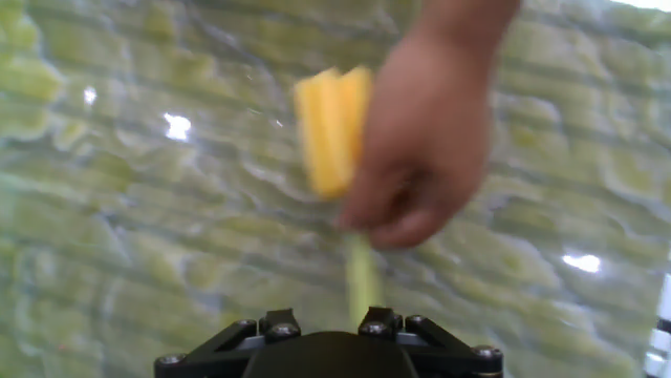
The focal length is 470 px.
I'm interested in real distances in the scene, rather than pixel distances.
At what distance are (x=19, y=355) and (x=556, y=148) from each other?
477 millimetres

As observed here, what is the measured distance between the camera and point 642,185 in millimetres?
344

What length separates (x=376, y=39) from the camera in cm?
38.1

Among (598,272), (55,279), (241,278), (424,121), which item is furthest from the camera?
(55,279)

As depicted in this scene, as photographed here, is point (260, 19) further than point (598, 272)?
Yes

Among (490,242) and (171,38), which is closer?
(490,242)

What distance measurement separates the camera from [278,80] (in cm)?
39.1

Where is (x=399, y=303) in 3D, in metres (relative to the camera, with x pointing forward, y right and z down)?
(0.365, 0.047, 0.092)

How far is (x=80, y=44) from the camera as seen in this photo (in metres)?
0.421

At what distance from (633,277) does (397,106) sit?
250mm

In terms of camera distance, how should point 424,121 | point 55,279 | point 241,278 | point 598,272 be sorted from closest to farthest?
point 424,121 → point 598,272 → point 241,278 → point 55,279

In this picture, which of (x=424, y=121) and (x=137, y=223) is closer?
(x=424, y=121)

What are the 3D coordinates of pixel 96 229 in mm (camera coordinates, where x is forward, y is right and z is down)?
(408, -208, 38)

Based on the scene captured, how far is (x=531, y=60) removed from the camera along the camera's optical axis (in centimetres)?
36.1

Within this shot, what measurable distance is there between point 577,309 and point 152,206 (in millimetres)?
343

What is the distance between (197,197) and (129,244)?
7.1 cm

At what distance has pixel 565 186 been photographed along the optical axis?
0.352 meters

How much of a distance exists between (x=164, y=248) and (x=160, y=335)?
0.234 ft

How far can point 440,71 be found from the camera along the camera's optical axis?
20.1cm

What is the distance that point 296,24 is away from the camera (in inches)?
15.43

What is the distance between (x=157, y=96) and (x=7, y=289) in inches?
8.53

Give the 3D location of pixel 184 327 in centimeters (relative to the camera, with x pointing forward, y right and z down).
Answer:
(39.1, -12.7, 11.7)

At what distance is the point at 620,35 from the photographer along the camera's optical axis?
0.353 metres
